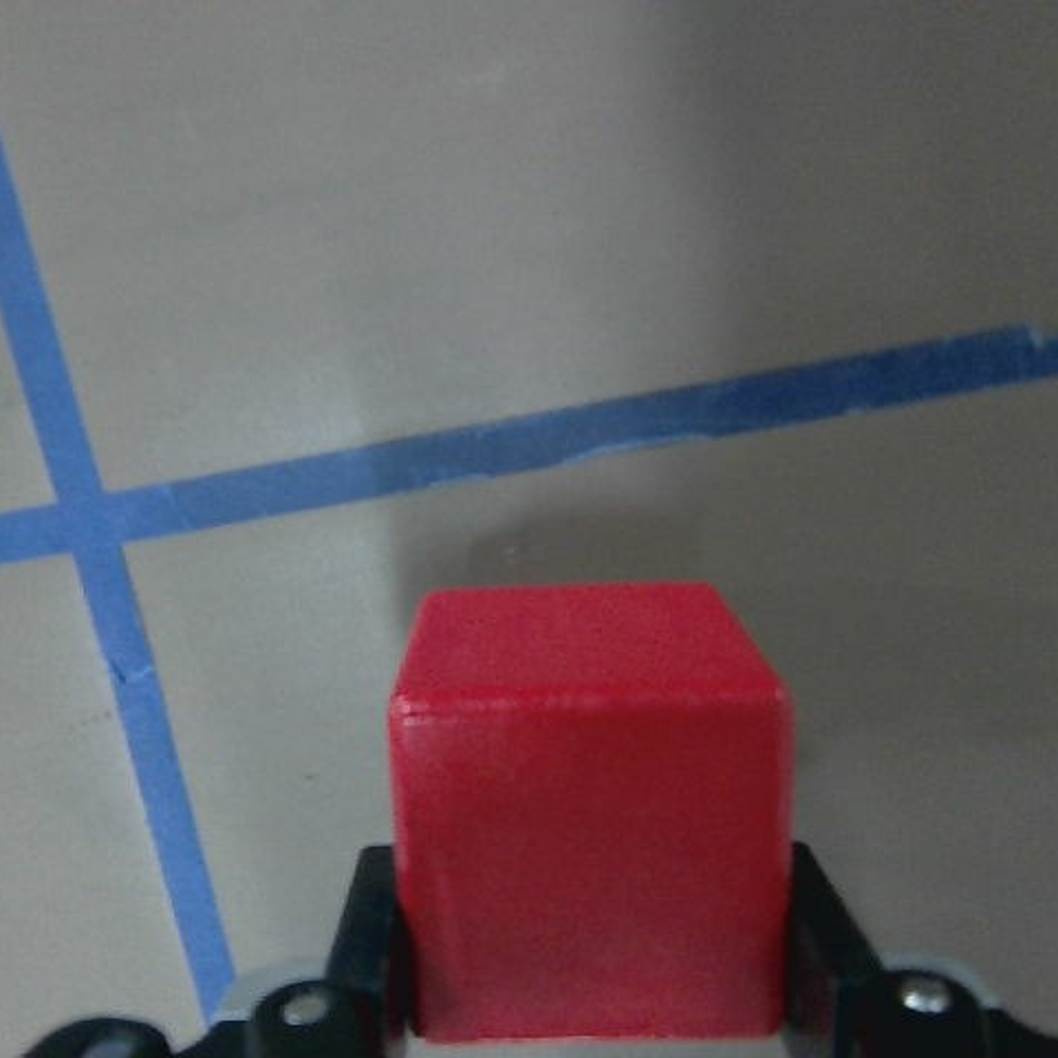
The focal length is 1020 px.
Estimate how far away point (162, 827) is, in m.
0.21
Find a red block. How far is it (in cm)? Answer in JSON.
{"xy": [591, 737], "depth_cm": 12.4}
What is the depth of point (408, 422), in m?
0.19
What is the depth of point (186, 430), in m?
0.20
